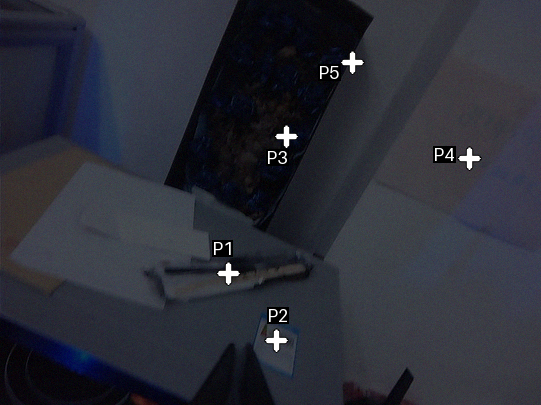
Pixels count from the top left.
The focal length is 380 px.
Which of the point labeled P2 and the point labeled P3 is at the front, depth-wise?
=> the point labeled P2
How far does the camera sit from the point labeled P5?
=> 29 in
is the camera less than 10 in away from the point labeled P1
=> no
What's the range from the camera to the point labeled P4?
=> 23 in
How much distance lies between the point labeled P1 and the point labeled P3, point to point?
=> 14 in
